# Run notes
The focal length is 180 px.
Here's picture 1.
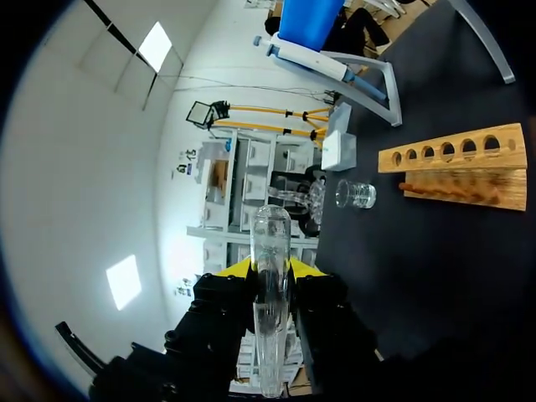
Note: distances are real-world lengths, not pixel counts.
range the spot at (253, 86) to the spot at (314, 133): 1.31 meters.
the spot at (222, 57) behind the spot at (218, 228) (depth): 0.29 meters.
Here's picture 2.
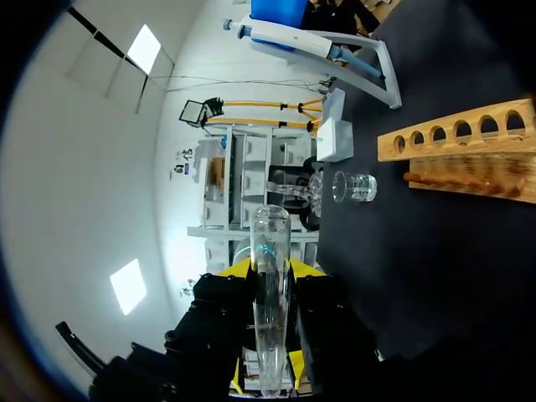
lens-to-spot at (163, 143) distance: 2.18 meters.
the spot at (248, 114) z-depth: 2.18 meters.
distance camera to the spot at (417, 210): 0.20 meters.
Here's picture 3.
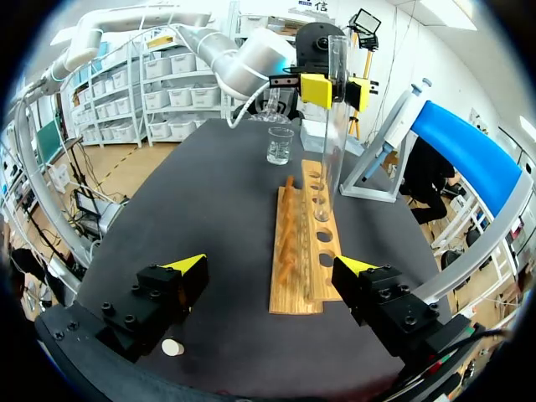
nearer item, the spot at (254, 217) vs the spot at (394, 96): The spot at (254, 217).
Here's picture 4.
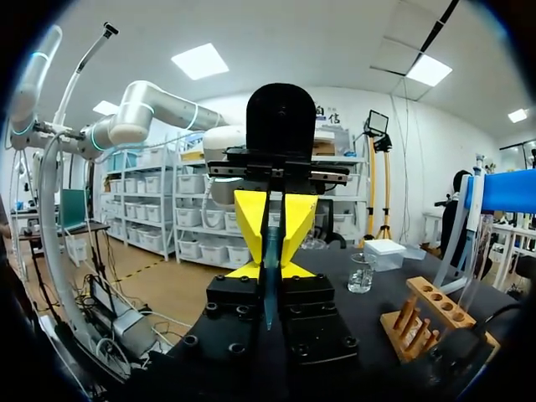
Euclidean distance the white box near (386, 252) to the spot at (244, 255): 1.71 meters.
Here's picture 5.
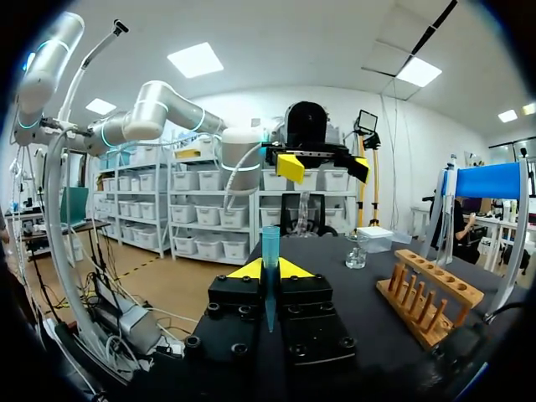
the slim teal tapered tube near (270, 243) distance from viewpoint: 0.11 meters.
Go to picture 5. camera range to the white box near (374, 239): 0.51 meters.
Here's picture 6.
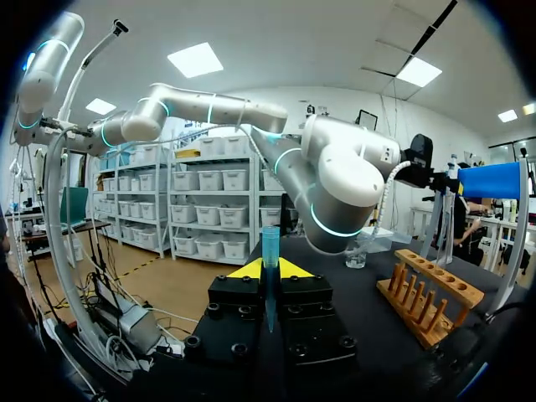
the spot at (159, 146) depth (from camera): 2.04 meters.
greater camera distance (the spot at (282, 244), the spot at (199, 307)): The spot at (199, 307).
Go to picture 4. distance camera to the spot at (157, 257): 2.12 meters.
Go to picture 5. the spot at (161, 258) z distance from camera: 2.05 meters.
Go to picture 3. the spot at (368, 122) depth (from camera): 2.10 meters.
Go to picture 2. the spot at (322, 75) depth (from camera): 2.16 meters.
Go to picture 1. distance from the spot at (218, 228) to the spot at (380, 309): 1.82 meters.
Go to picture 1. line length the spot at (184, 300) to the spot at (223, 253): 1.57 meters.
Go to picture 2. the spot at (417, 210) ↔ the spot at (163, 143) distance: 2.81 meters.
